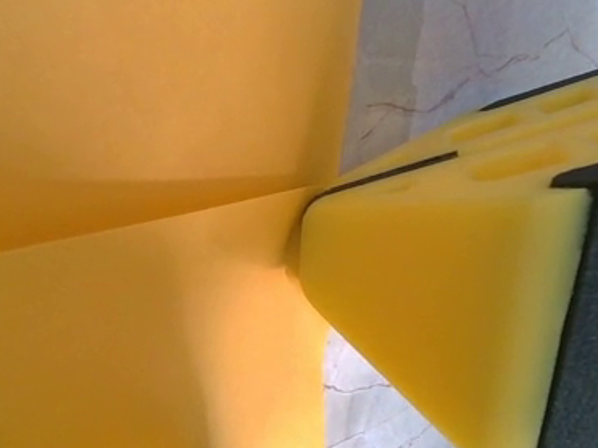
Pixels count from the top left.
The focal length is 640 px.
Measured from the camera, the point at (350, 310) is 8.5 centimeters away.
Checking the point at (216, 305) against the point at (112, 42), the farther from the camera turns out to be the point at (216, 305).
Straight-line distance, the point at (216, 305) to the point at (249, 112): 2.6 centimeters.
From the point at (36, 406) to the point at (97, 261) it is 1.8 centimeters.
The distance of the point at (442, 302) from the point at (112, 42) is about 4.6 centimeters.
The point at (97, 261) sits 7.0 centimeters from the camera.
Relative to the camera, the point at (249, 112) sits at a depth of 8.2 centimeters.
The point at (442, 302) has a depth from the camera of 7.3 centimeters.
